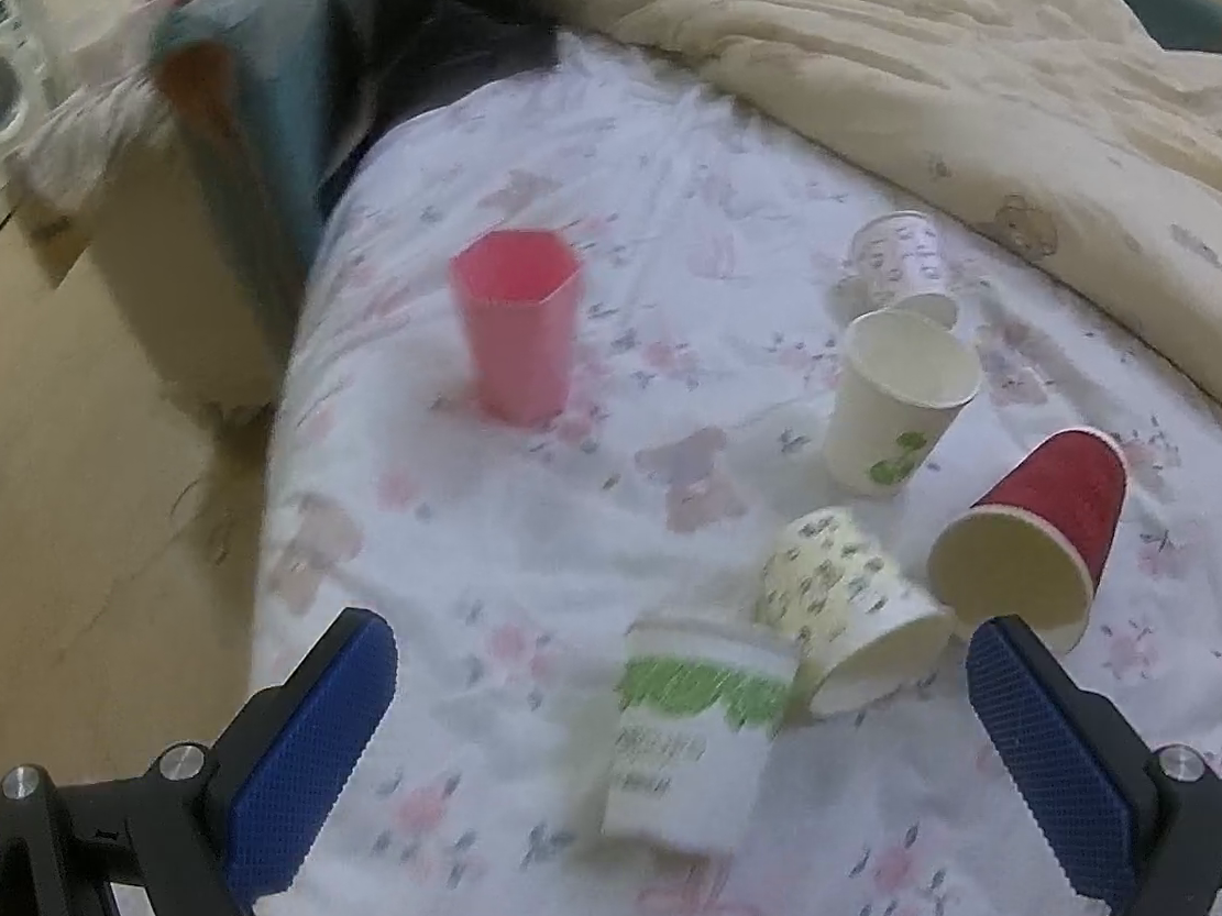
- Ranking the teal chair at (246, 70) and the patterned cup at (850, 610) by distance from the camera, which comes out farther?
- the teal chair
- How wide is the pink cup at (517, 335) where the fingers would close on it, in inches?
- 2.3 inches
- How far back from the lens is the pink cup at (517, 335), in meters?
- 0.321 meters
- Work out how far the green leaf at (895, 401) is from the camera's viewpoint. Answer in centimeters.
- 29.9 centimeters
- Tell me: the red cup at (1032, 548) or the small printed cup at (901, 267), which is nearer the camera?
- the red cup
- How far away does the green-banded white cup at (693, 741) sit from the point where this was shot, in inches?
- 8.4 inches
